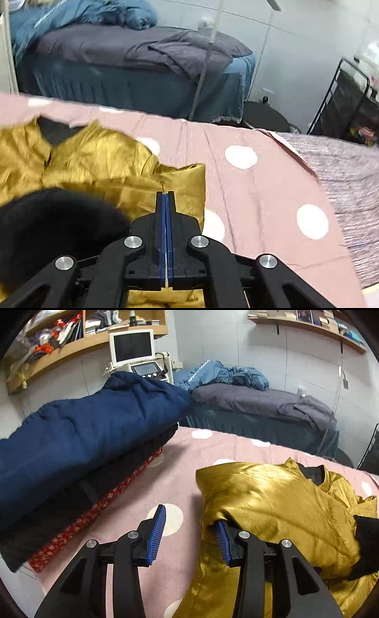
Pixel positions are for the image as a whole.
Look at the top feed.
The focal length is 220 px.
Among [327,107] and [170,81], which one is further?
[327,107]

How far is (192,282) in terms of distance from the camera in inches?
2.71

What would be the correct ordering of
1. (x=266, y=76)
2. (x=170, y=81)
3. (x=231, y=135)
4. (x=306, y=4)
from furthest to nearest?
(x=266, y=76), (x=306, y=4), (x=170, y=81), (x=231, y=135)

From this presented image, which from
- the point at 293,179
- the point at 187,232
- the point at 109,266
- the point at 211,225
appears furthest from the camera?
the point at 293,179

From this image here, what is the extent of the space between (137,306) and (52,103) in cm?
50.8

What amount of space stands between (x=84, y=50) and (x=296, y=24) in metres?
1.239

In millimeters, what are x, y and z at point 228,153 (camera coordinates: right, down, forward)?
(82, -1, 459)

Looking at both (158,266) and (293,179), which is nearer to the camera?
(158,266)

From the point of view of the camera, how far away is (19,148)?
309mm

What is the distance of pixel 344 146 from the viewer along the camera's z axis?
0.500 meters

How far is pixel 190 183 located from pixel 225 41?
2.934 feet

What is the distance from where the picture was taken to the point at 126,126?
0.468 m

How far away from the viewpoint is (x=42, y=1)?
1532 millimetres

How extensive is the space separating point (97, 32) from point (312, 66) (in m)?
1.350

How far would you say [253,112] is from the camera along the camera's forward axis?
1.103 m

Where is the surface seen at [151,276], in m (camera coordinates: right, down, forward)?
(-0.012, 0.042, 0.066)

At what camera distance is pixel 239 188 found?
38.8 cm

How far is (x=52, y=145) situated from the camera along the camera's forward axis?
13.47 inches

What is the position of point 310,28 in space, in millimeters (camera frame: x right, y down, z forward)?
(767, -737, 1036)

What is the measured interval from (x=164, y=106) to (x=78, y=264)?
87.2 cm

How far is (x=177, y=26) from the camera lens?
4.629 feet

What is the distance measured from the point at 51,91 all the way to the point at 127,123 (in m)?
1.140

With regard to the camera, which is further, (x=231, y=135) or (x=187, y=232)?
(x=231, y=135)
